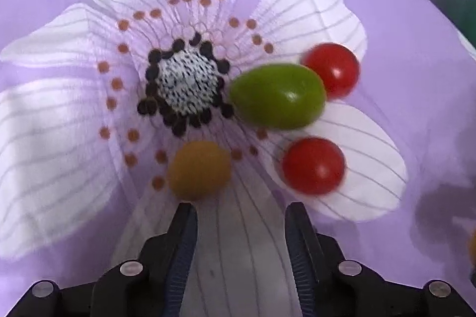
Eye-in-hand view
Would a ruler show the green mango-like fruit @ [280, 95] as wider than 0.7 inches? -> Yes.
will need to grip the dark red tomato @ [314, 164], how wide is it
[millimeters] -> Maybe 29 millimeters.
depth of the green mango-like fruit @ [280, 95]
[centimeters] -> About 13.8 centimeters from the camera.
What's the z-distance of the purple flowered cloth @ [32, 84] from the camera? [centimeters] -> Depth: 12.3 centimeters.
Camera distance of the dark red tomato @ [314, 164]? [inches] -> Its depth is about 5.1 inches.
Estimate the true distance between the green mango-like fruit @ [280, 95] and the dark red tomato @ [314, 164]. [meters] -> Best guess: 0.035 meters.
